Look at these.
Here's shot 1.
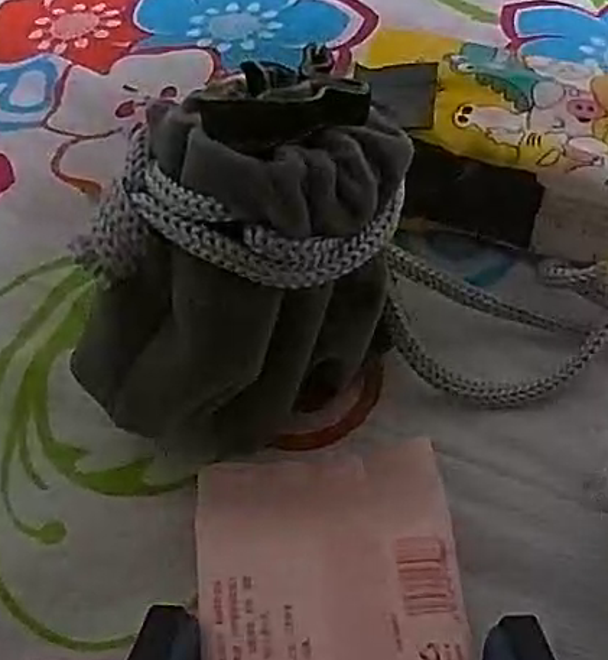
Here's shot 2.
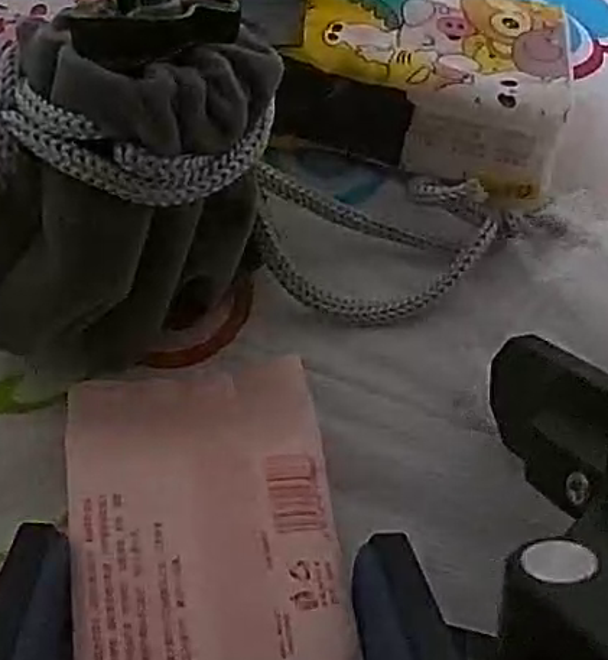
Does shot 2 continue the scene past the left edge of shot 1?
no

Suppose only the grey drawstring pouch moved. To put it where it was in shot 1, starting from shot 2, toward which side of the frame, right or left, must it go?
right

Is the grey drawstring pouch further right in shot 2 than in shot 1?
no

